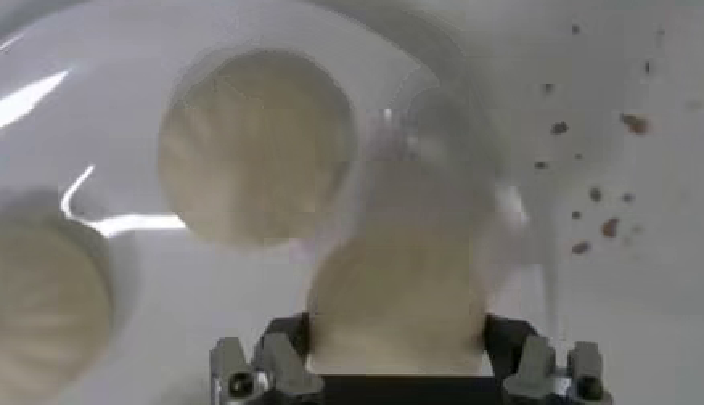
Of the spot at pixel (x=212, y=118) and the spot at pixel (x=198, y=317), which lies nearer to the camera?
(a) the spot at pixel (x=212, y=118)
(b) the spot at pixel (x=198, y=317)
a
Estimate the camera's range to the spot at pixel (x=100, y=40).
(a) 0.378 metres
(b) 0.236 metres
b
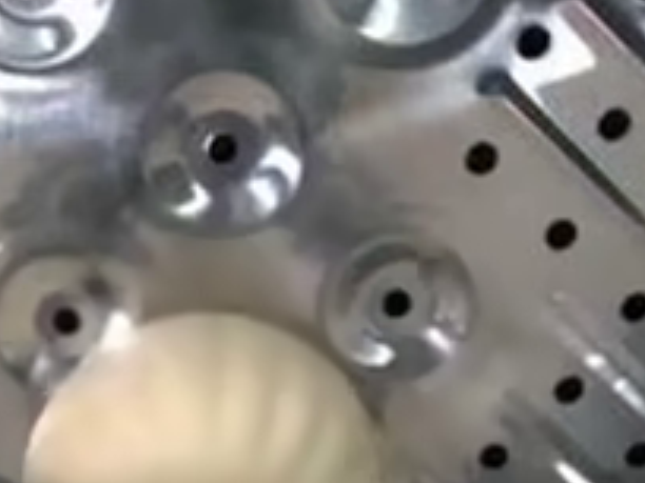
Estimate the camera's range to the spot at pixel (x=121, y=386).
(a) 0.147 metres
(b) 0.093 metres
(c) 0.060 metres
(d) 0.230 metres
d
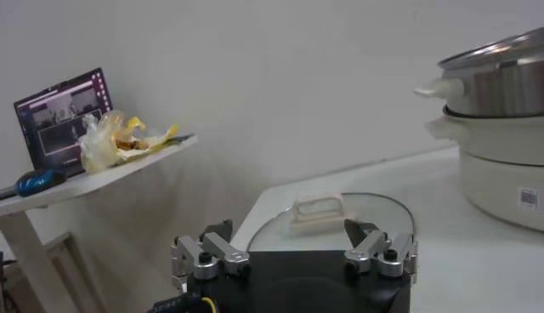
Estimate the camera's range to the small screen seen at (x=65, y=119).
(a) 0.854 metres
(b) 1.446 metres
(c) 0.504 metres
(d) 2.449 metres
a
